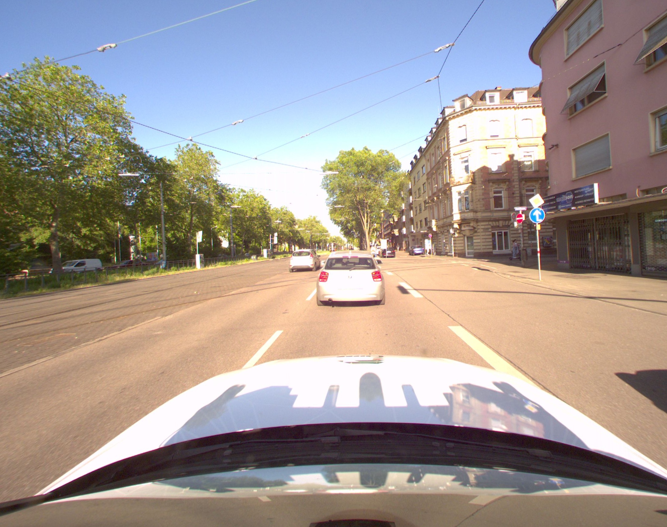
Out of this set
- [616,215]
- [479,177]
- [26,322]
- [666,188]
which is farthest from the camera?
[479,177]

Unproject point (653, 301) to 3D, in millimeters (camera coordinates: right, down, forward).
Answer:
(7753, 924, 6588)

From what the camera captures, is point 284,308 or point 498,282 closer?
point 284,308

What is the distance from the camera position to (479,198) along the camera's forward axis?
2906 cm

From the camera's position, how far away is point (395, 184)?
4313cm

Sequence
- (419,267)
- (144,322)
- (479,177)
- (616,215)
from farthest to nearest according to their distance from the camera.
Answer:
(479,177)
(419,267)
(616,215)
(144,322)

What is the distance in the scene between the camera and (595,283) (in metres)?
9.44

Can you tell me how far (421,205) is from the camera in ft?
157

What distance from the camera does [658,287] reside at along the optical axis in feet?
26.9

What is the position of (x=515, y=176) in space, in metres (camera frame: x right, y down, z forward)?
(18.94, -8.84, 28.44)

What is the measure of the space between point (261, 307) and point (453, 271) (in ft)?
36.0

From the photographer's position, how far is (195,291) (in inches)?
443

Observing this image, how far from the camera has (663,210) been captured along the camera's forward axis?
9.69 metres

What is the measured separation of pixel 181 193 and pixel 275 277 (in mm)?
34639

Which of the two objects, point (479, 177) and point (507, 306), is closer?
point (507, 306)

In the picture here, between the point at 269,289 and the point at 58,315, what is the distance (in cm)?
543

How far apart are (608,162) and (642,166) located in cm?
179

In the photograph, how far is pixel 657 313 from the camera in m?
5.82

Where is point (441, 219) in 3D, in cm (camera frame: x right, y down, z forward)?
(1416, -559, 3675)

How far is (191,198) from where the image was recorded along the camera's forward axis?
44.1m

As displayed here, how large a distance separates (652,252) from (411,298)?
403 inches

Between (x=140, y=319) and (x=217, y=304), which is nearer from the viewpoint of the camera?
(x=140, y=319)

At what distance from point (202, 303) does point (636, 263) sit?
52.7 feet
